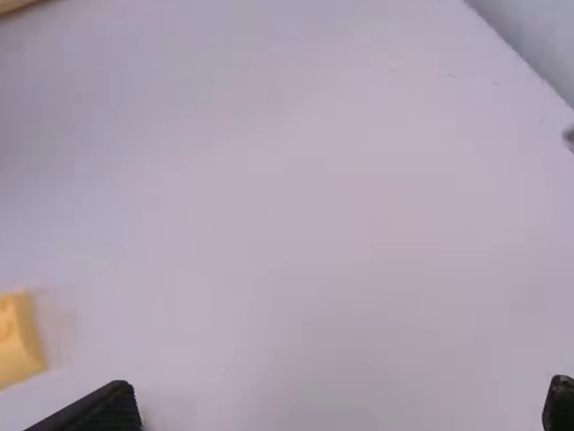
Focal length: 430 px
how far in front of the tool tip is the small yellow block at 16,361, along the approach
Reply in plain English. -> Around 10.7 cm forward.
I need to line up with the small yellow block at 16,361. How far sideways? Reply in plain English. -> Probably 17.5 cm left.
